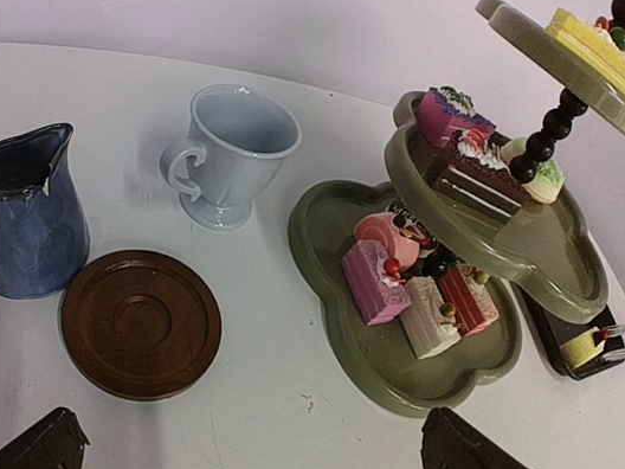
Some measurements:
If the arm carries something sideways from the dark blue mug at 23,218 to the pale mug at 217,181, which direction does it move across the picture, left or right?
right
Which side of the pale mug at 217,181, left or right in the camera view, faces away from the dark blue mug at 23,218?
right
